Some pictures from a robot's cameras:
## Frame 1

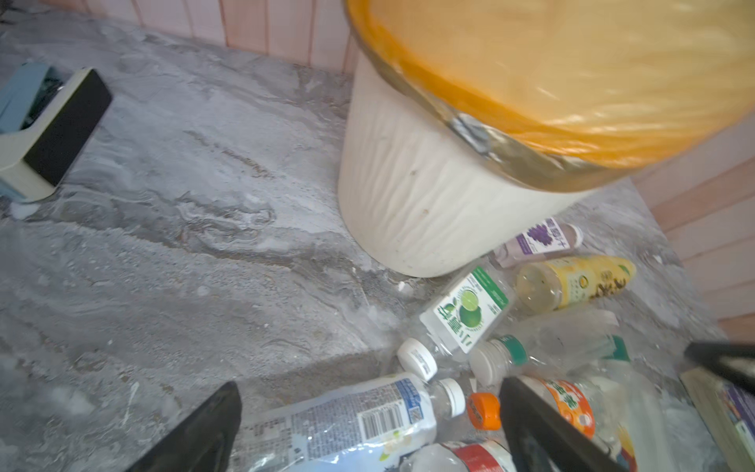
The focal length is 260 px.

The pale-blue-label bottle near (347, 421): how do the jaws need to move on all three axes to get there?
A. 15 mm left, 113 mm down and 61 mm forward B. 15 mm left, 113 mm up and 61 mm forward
A.
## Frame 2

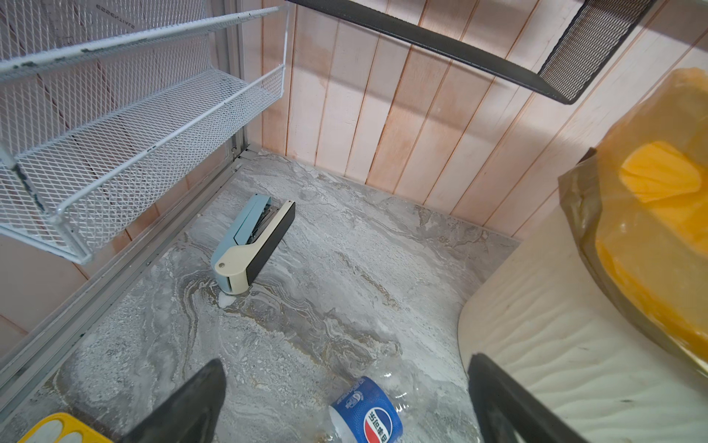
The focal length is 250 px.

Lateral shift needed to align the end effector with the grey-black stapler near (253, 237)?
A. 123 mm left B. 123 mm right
A.
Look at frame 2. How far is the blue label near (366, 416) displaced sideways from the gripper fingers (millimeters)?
18 mm right.
